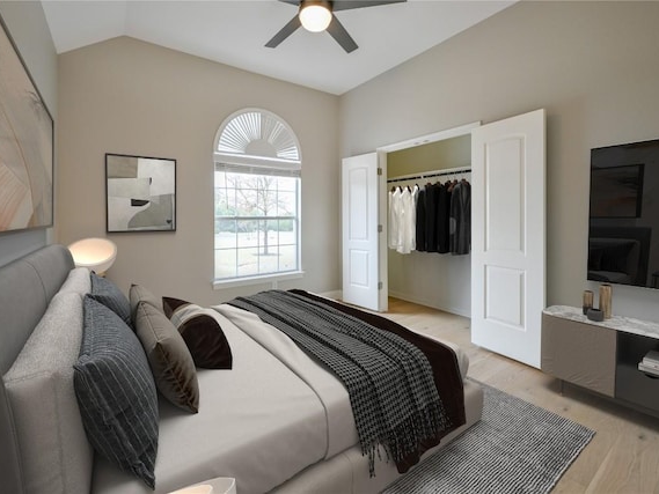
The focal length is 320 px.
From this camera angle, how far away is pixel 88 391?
31.7 inches

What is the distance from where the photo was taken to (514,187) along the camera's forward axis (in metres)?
2.69

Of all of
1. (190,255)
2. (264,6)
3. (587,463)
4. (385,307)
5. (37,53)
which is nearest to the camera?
(587,463)

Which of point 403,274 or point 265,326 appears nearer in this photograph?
point 265,326

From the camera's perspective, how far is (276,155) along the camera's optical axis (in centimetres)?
413

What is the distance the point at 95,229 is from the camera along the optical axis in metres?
2.99

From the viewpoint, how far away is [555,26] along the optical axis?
2.55 meters

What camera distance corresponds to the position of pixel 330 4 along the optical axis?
7.58 ft

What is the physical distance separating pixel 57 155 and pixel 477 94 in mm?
3830

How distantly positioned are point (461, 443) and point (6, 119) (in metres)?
2.55

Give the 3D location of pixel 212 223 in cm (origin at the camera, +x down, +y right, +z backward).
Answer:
(-26, -134, -366)

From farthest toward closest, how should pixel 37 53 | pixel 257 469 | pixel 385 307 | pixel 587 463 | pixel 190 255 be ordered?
1. pixel 385 307
2. pixel 190 255
3. pixel 37 53
4. pixel 587 463
5. pixel 257 469

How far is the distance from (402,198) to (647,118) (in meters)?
2.44

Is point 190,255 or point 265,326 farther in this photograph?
point 190,255

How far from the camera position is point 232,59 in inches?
141

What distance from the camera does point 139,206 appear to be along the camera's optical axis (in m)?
3.19

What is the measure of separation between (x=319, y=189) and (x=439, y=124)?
179cm

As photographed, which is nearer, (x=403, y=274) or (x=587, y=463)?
(x=587, y=463)

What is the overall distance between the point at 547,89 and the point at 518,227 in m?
1.11

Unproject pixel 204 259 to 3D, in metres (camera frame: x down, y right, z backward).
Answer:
(0.15, -1.43, -3.63)

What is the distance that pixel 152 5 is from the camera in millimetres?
2658

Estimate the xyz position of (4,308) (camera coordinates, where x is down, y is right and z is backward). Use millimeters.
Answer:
(171, -905, -872)

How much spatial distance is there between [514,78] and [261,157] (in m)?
2.73
